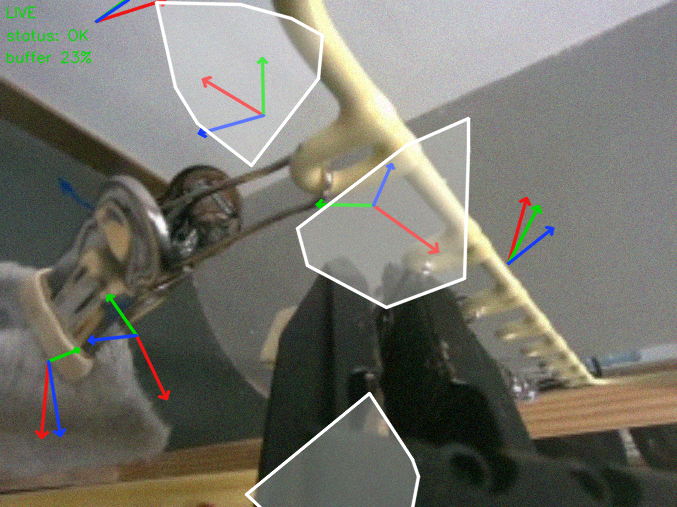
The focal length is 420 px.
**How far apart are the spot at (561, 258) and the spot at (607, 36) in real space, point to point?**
34.7 cm

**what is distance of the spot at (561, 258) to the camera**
63.2 cm

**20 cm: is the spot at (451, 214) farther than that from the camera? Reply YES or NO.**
NO

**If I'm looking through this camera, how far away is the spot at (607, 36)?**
62.2 cm

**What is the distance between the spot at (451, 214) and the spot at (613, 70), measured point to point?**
70.8 cm

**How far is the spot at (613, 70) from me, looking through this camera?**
61.5 cm

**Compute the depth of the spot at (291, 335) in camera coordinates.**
7.2 cm

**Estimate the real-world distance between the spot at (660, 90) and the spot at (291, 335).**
72.8 cm

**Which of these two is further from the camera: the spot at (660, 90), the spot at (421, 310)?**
the spot at (660, 90)

